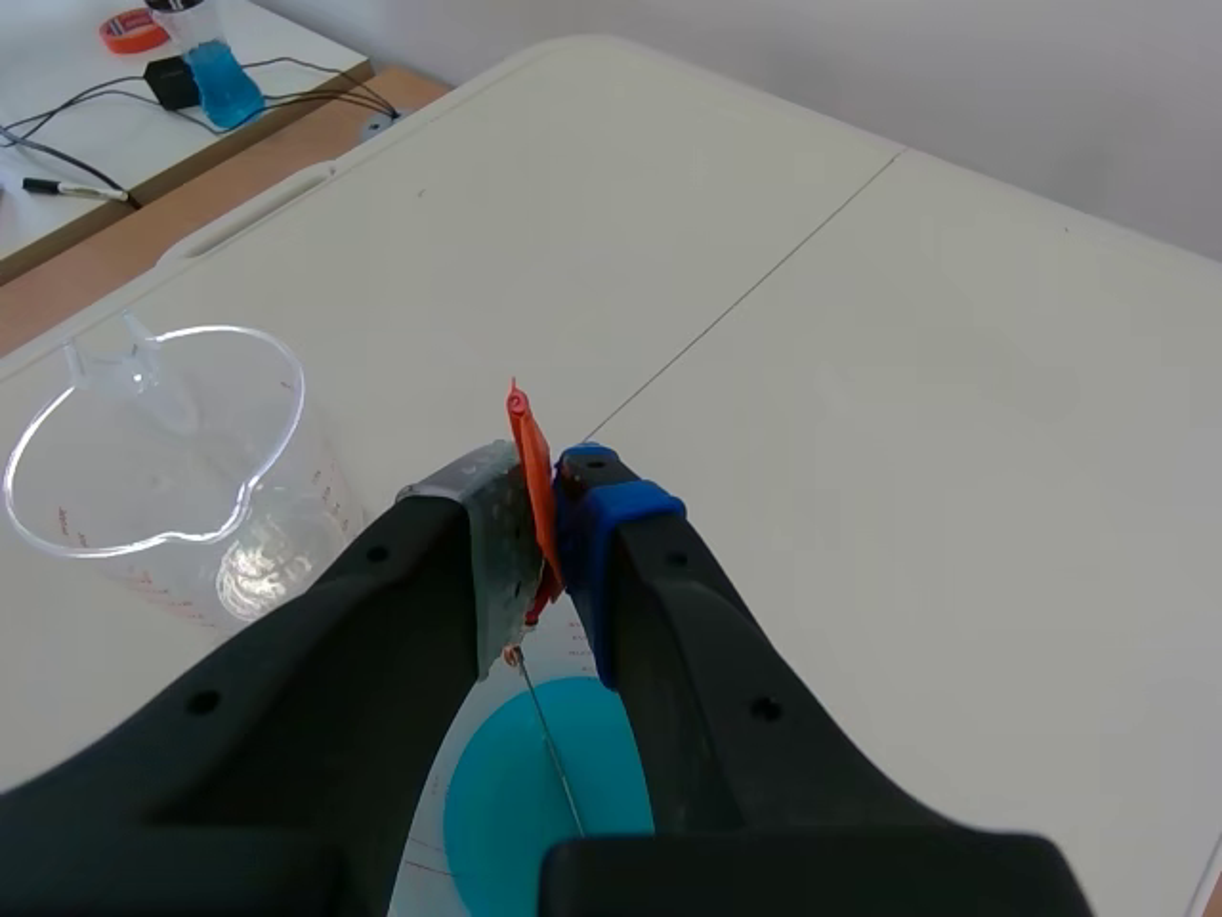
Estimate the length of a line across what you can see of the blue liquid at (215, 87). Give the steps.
Physical span ≈ 5.6 cm
Edges: (201, 97), (241, 70)
Span in pixels = sqrt((241 - 201)^2 + (97 - 70)^2) = 48 px
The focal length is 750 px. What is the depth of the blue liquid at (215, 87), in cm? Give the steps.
Distance = focal length * physical span / span in pixels = 750 * 5.6 / 48 = 87.5 cm
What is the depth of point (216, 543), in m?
0.21
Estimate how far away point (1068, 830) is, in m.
0.23
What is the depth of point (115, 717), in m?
0.27
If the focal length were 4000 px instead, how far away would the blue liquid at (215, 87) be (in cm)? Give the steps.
Distance = focal length * physical span / span in pixels = 4000 * 5.6 / 48 = 466.7 cm
